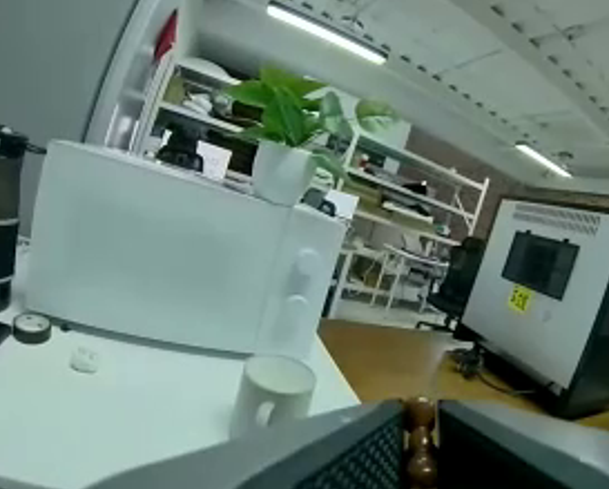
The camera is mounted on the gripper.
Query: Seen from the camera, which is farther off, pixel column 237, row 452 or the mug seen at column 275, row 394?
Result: The mug seen at column 275, row 394.
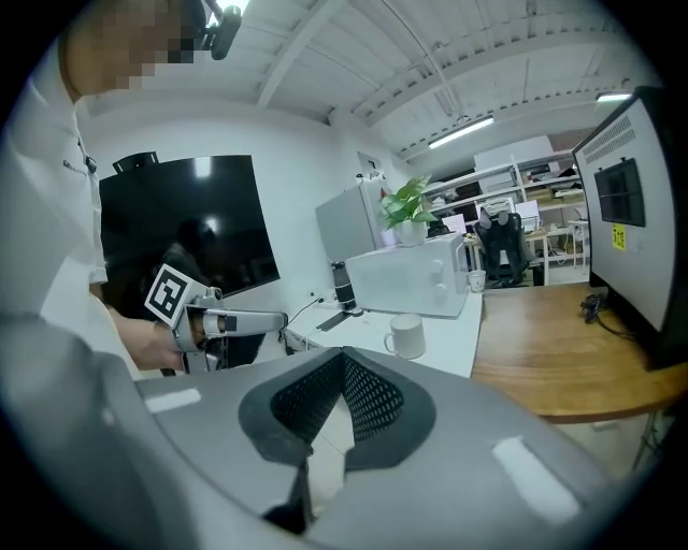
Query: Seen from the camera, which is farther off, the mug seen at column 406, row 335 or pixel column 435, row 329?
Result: Pixel column 435, row 329.
